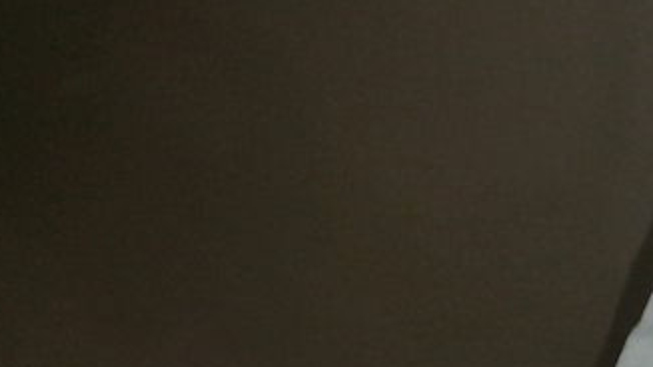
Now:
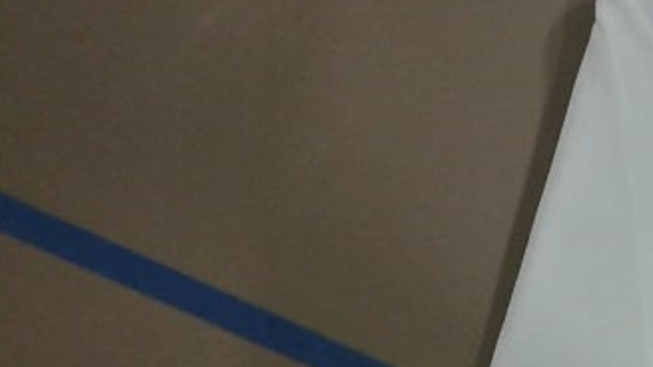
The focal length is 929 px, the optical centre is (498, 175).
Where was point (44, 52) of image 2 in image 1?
out of view
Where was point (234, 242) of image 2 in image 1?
out of view
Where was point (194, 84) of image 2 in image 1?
out of view
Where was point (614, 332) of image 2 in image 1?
out of view
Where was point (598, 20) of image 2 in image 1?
out of view
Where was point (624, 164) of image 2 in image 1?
out of view
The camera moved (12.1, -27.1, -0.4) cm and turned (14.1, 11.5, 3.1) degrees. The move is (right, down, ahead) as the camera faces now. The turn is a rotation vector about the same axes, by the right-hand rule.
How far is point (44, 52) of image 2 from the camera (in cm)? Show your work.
Match in image 1: out of view, so can't triangulate
Depth by eye: about 28.3 cm
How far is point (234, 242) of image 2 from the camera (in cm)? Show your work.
Match in image 1: out of view, so can't triangulate
Depth by eye: about 28.5 cm
